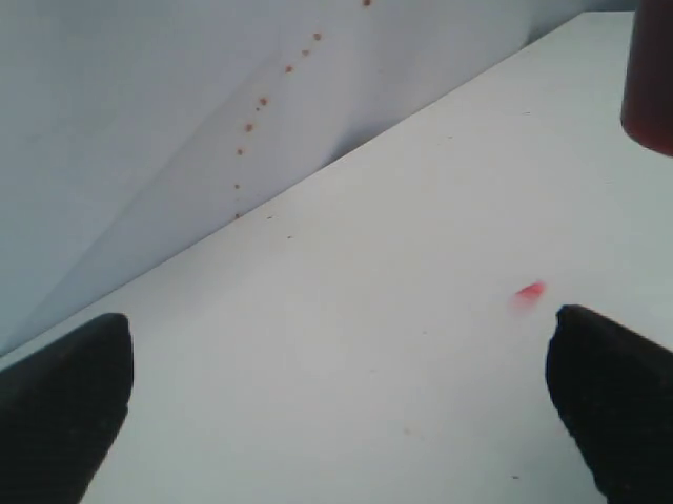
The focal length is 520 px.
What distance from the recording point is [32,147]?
39.6 cm

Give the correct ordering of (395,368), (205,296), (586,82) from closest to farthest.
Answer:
1. (395,368)
2. (205,296)
3. (586,82)

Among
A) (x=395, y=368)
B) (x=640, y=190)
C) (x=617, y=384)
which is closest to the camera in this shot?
(x=617, y=384)

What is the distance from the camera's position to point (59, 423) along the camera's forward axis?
0.276ft

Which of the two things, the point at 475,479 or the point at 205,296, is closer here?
the point at 475,479

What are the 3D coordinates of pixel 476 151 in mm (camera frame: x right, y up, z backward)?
(130, 71, -474)

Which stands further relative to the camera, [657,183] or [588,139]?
[588,139]

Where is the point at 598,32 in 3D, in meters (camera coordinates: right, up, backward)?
(0.305, 0.228, -0.605)

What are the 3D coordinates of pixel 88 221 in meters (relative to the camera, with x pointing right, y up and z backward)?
(-0.207, 0.007, -0.438)

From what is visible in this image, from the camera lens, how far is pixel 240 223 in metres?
0.504

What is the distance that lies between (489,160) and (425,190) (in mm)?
63

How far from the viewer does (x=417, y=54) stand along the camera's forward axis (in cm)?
55.1

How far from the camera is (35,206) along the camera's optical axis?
413 millimetres

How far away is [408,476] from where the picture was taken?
24.7cm

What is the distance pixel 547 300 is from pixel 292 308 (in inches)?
6.72

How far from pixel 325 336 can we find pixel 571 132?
0.279 metres

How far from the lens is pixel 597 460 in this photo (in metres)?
0.093

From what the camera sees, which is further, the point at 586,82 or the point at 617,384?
the point at 586,82

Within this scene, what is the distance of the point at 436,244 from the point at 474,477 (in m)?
0.178

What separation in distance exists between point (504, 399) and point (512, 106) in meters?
0.346

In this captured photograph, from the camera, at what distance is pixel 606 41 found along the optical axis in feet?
1.894

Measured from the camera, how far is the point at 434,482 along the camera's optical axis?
0.241m

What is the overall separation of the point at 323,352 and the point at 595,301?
16.3cm
